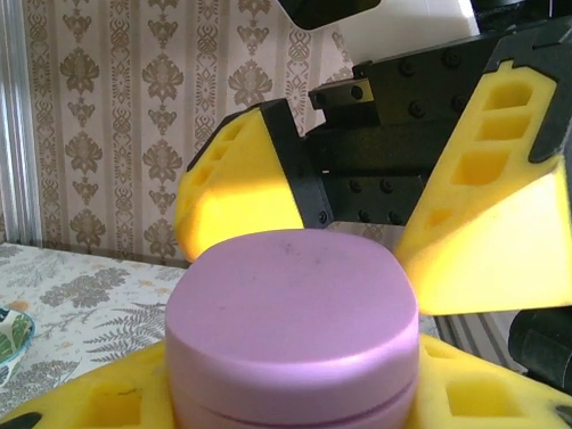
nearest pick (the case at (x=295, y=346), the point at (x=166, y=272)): The case at (x=295, y=346).
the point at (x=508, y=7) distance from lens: 18.5 centimetres.
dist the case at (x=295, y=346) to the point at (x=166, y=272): 67.5 centimetres.
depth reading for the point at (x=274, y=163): 18.1 centimetres.
